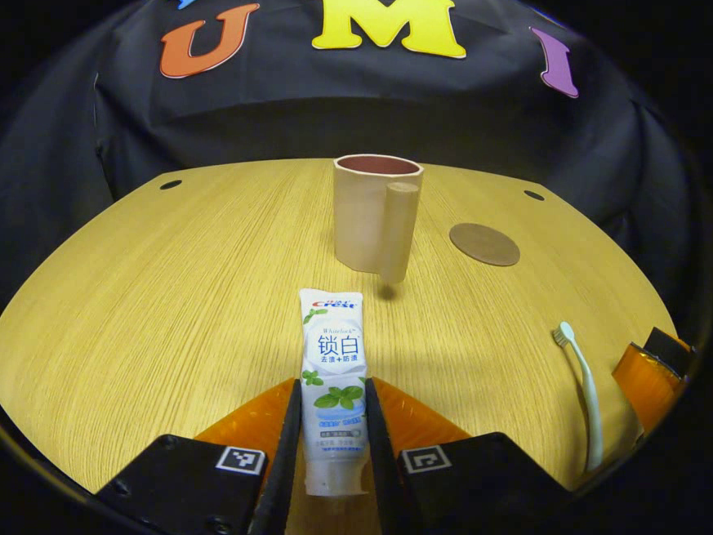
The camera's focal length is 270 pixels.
Operator: Say how far the wooden desktop @ (158,306) is from the white toothpaste tube @ (331,380).
Robot: 17.6 cm
Operator: Out of the white toothpaste tube @ (331,380) and the wooden desktop @ (158,306), which is closer in?
Robot: the white toothpaste tube
Operator: Depth difference? the spot at (408,103) vs. the spot at (492,210).
Robot: 9.4 cm
Operator: Tell me the distance from the camera to the spot at (515,188).
Robot: 48.0 cm
Operator: Find the distance between the spot at (360,436) and the camera.
Robot: 9.9 cm
Operator: Report the point-to-point distance between the spot at (408,103) and the spot at (492,210).
Robot: 33.0 cm
